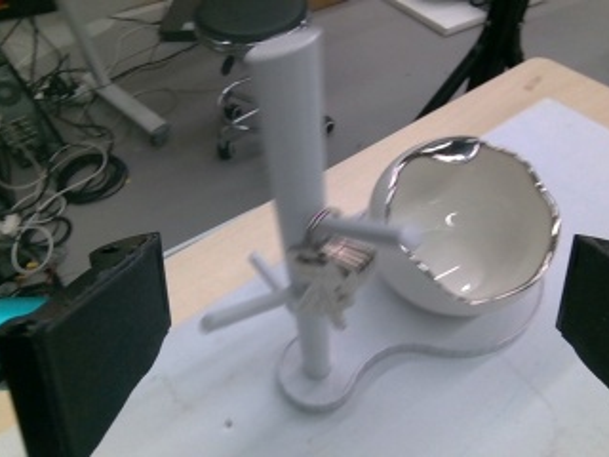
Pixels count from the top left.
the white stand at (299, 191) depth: 14.1 centimetres.
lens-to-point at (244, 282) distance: 38.3 centimetres.
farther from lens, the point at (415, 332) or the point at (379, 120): The point at (379, 120).
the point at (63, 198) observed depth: 132.3 centimetres.
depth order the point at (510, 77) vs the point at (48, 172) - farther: The point at (48, 172).
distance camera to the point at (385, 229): 12.5 centimetres.
